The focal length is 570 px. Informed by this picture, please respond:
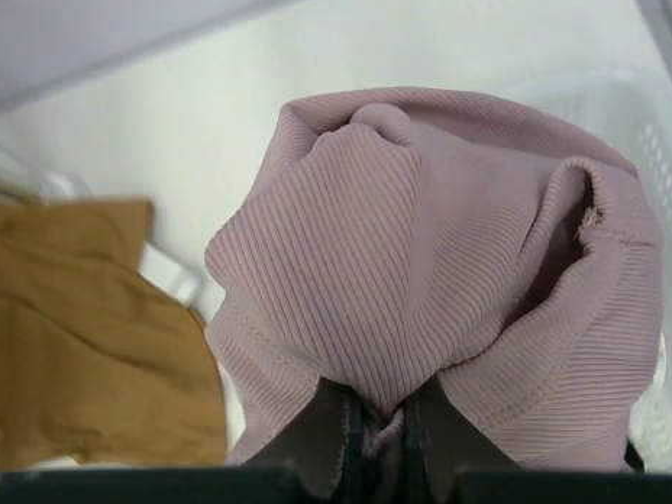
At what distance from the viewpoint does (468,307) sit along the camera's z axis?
0.411 feet

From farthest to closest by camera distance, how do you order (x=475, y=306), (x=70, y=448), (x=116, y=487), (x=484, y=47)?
(x=484, y=47) → (x=70, y=448) → (x=475, y=306) → (x=116, y=487)

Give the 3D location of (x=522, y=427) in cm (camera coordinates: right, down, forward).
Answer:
(4.4, 4.1, 12.7)

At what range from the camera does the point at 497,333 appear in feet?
0.443

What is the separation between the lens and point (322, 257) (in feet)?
0.400

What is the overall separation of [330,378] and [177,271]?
455mm

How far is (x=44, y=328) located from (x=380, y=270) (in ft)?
1.720

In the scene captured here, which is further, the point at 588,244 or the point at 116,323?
the point at 116,323

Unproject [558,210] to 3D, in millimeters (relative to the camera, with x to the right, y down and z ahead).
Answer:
(57, -11, 142)

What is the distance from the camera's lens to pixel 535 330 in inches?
5.29

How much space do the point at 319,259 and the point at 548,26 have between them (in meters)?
0.521

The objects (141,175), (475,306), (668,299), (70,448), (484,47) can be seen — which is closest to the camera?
(475,306)

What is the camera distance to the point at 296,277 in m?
0.121

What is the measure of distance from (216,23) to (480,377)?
1.961ft

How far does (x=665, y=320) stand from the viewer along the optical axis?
16.55 inches

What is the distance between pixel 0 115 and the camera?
2.210 feet

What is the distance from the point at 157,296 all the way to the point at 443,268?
1.517 ft

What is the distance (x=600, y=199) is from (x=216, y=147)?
50.4 cm

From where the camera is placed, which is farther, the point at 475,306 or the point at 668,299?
the point at 668,299

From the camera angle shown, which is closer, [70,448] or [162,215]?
[70,448]

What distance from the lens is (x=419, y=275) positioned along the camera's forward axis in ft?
0.401

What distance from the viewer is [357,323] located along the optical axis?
0.382 ft

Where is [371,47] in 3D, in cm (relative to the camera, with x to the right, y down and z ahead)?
(3.7, -20.5, 58.5)
